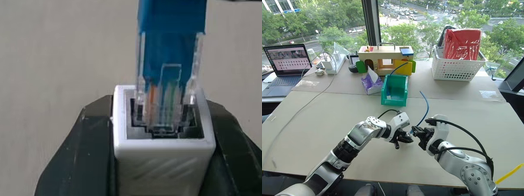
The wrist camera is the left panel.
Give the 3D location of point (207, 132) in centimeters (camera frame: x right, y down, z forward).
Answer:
(1.6, 0.7, 7.2)

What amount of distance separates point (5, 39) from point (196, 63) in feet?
0.227

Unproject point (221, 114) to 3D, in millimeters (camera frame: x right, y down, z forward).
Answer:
(21, 4, 82)

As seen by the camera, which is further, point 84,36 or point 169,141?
point 84,36

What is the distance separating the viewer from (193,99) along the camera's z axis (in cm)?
7.1

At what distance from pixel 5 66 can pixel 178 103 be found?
6.2 cm

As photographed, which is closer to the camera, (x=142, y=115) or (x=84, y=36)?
(x=142, y=115)

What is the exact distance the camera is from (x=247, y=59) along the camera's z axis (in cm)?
13.1

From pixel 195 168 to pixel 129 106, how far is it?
0.064ft

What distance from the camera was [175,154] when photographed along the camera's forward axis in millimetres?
70

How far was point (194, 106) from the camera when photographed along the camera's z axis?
0.078m

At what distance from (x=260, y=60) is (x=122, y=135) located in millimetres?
84

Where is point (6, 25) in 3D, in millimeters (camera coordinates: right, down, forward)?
(-41, -24, 111)

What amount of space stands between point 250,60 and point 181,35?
2.97 inches

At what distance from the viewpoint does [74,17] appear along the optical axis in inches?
4.59

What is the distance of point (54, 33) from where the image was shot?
0.113 metres

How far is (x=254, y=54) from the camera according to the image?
0.133 m

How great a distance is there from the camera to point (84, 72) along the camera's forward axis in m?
0.111

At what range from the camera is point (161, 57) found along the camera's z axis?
66 millimetres

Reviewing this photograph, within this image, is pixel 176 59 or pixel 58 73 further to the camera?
pixel 58 73

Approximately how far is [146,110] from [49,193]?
0.025 meters
